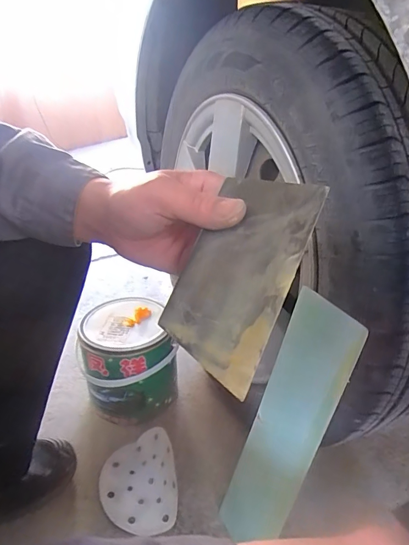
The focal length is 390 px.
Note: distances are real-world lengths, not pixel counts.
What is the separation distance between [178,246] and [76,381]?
1.852 ft

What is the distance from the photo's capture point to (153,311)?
69.5 cm

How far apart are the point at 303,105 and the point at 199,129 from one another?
0.280 metres

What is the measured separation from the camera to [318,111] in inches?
14.03

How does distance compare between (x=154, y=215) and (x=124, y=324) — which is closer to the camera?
(x=154, y=215)

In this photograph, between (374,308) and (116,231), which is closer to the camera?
(116,231)

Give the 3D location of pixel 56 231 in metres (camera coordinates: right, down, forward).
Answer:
(-0.124, -0.034, 0.330)

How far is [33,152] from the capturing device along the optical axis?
1.105 feet

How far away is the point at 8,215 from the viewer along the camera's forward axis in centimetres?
32.5

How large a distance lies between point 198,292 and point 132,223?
7.1 cm

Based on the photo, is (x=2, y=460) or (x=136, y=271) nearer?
(x=2, y=460)

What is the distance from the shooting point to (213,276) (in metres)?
0.247

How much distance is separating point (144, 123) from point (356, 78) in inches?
23.26

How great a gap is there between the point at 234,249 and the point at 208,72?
1.307 ft

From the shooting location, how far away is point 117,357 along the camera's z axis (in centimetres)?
59.9

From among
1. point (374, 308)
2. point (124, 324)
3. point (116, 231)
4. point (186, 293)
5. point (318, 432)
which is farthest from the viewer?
point (124, 324)

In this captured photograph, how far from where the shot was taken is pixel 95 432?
0.665 metres

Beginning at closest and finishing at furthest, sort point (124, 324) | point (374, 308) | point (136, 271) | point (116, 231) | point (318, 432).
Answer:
point (116, 231)
point (374, 308)
point (318, 432)
point (124, 324)
point (136, 271)

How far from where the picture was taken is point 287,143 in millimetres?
411

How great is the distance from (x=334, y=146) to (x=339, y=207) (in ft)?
0.172

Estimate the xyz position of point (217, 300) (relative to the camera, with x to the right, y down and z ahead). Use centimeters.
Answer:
(0.8, 1.7, 23.8)

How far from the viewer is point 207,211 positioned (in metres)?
0.250

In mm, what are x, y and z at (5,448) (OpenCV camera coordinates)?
(-246, 218, 486)
